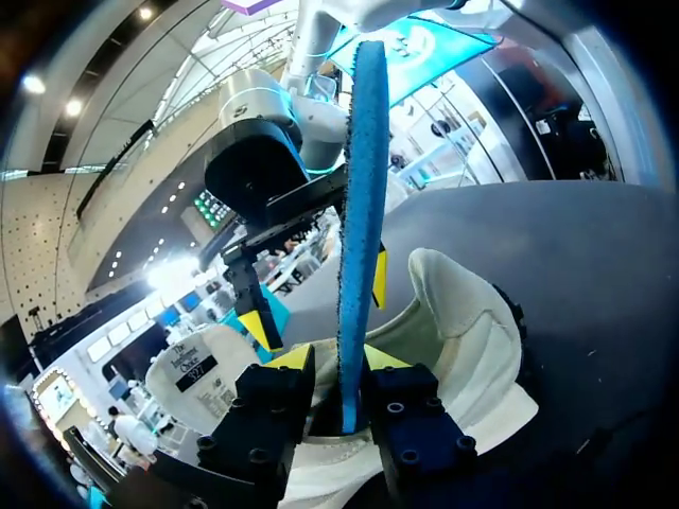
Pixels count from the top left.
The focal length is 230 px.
Where along the depth axis is pixel (460,99), counting from the camera? 6 feet
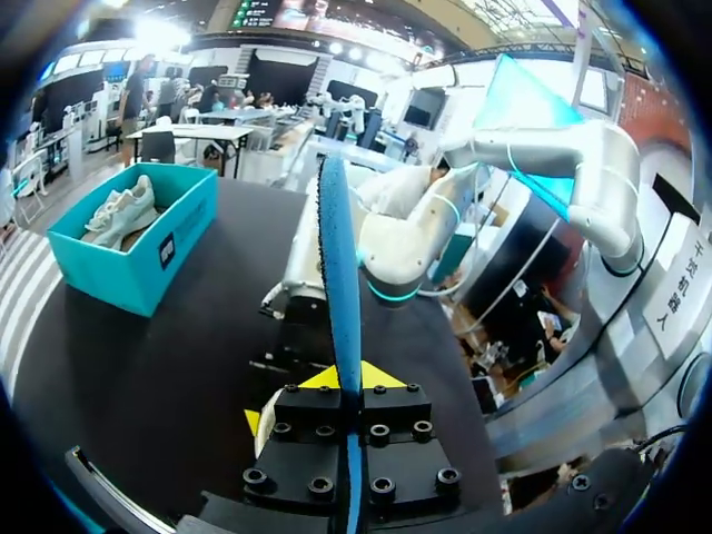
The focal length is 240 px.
Where along the depth axis is pixel (304,96), counting from the camera? 16 feet
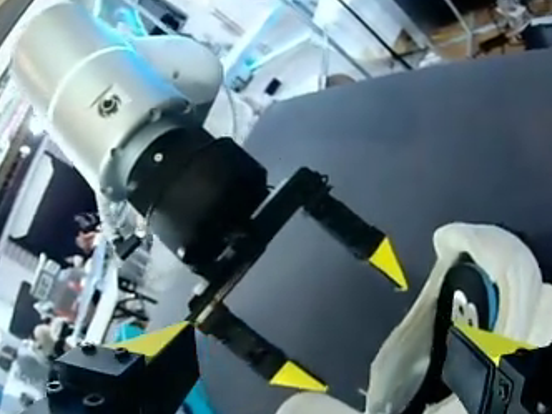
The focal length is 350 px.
Where along the depth axis is pixel (223,2), counting from the camera? 12 feet
